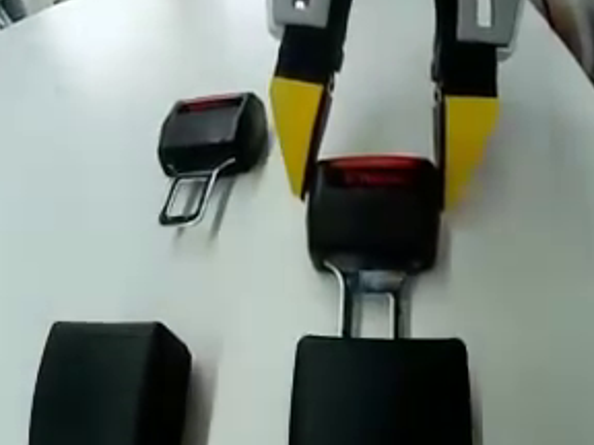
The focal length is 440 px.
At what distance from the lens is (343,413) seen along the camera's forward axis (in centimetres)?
10.0

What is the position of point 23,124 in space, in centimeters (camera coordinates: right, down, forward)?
(-23.8, -9.3, 31.9)

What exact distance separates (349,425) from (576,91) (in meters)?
0.281

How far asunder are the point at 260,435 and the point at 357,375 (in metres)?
0.051

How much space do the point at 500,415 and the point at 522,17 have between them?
14.92 inches

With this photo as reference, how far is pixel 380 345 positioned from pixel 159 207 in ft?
0.475

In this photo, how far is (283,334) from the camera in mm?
158

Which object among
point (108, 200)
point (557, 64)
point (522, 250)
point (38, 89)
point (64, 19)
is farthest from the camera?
point (64, 19)

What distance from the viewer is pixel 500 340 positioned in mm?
143

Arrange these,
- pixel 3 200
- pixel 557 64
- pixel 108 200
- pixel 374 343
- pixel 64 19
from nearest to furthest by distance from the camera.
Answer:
pixel 374 343 → pixel 108 200 → pixel 3 200 → pixel 557 64 → pixel 64 19

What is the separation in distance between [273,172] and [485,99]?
0.108 metres

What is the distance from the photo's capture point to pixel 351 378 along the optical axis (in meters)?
0.105

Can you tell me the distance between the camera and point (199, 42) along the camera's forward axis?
0.352m

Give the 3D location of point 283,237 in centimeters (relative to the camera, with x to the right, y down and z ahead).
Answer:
(-0.6, 0.7, 18.9)

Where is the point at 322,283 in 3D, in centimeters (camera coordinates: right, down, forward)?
(1.0, 2.4, 17.1)

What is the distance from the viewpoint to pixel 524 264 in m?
0.164

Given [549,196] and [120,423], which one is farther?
[549,196]

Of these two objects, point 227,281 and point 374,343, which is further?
point 227,281

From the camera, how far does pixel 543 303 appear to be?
151 mm

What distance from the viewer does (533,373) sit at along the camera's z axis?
133 mm

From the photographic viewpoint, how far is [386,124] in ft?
0.777
